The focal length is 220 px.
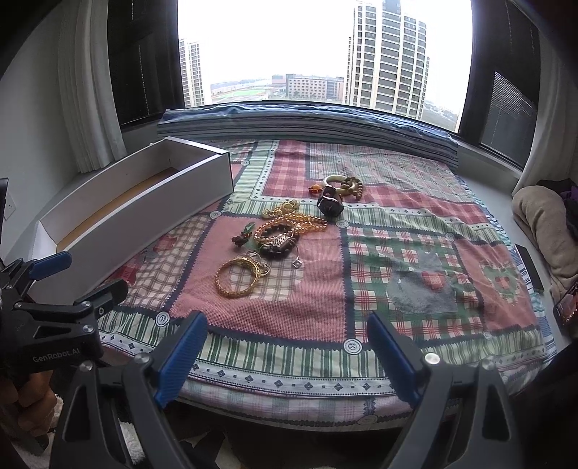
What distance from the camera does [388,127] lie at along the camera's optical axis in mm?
629

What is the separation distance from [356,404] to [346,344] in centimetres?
7.8

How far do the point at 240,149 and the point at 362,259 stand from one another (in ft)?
1.81

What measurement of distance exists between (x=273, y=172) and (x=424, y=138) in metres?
0.58

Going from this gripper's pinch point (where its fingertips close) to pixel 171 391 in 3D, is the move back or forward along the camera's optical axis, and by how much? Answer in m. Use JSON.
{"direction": "back", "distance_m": 0.063}

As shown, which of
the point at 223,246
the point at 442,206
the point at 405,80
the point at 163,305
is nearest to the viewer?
the point at 163,305

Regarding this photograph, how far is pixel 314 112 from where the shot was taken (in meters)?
0.65

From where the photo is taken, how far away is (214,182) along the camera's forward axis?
431 millimetres

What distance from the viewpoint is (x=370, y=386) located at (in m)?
0.20

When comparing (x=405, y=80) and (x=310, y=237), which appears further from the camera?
(x=405, y=80)

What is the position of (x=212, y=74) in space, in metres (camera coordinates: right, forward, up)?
(-0.313, 0.696, 0.756)

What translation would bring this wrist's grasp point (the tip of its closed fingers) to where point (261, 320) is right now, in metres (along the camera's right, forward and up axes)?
(-0.032, 0.139, -0.053)

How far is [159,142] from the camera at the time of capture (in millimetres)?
529

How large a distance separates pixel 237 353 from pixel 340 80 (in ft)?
3.12

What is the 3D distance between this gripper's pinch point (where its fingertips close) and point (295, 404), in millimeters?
151

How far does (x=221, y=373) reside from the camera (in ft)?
0.72

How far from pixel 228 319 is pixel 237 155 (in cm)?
54.0

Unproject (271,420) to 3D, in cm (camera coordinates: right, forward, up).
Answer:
(-1.6, 19.9, -19.7)

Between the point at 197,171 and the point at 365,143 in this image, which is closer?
the point at 197,171

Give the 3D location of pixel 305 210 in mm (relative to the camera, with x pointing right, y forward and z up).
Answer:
(39, 438, 78)

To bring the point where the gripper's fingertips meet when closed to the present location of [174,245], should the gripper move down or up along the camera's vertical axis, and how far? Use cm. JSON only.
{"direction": "up", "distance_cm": 4.3}

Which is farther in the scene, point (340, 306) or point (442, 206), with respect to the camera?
point (442, 206)

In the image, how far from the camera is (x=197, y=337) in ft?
0.34

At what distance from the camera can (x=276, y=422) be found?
0.20 metres

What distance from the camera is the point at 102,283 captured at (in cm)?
30.3

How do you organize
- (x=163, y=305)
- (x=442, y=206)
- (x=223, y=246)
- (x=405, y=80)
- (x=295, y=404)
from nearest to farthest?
1. (x=295, y=404)
2. (x=163, y=305)
3. (x=223, y=246)
4. (x=442, y=206)
5. (x=405, y=80)

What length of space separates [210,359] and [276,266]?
0.17 metres
